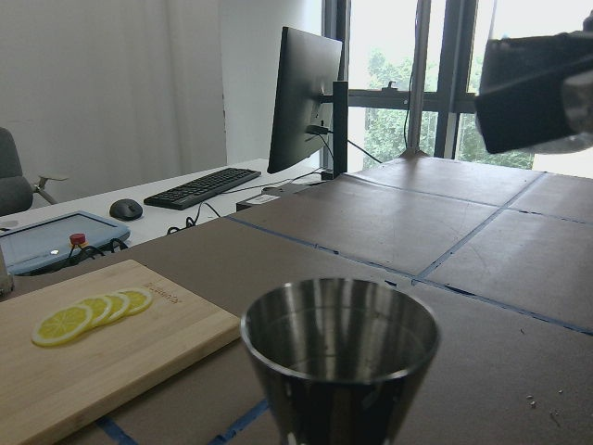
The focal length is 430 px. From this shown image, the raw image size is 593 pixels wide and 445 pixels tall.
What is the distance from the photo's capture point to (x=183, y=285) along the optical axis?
0.57 meters

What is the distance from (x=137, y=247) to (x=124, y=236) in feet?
0.98

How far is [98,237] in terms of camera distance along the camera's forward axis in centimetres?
91.5

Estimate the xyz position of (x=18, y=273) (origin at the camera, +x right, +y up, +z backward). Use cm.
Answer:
(-50.3, -8.8, -77.5)

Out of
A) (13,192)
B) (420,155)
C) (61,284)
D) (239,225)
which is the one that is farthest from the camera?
(13,192)

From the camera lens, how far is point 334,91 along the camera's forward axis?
1161 millimetres

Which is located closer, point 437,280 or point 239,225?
point 437,280

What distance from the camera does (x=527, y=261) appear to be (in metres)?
0.64

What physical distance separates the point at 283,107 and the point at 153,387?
714mm

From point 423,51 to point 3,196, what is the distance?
6.230 ft

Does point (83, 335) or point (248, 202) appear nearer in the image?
point (83, 335)

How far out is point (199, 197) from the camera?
125.5 centimetres

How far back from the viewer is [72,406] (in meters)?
0.34

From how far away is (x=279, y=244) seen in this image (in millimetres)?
698

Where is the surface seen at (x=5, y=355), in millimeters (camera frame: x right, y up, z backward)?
(-274, -122, -401)

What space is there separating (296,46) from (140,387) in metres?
0.80

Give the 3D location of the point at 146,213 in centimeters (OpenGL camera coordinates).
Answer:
(-40.2, 3.0, -115.3)

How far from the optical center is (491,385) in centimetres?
38.9

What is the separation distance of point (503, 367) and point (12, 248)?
2.955ft

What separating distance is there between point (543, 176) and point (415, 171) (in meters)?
0.32

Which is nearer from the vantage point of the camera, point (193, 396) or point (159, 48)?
point (193, 396)

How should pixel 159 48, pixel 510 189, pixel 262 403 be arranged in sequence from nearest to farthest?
pixel 262 403 < pixel 510 189 < pixel 159 48

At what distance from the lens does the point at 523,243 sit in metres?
0.70
